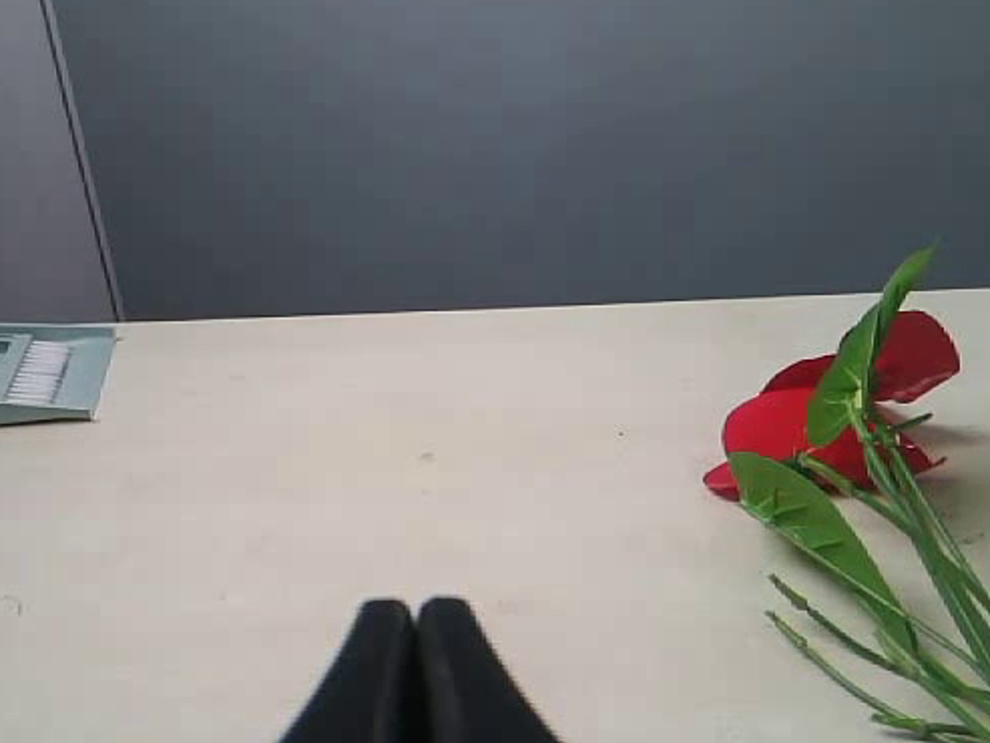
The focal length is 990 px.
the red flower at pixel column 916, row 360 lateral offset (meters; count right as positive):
0.24
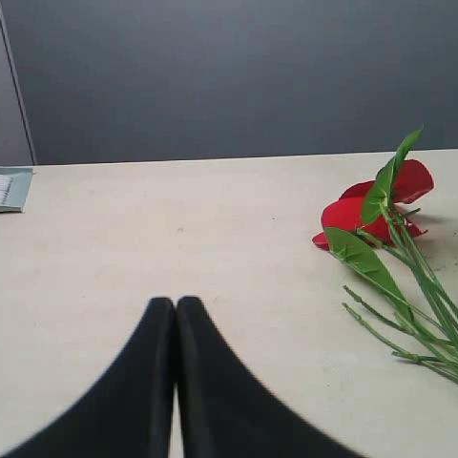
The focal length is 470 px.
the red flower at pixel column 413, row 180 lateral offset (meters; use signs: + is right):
0.24
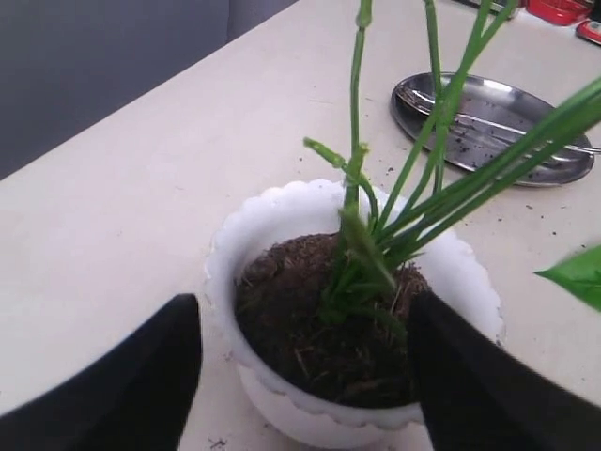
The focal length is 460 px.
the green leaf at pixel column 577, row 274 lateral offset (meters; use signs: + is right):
0.20
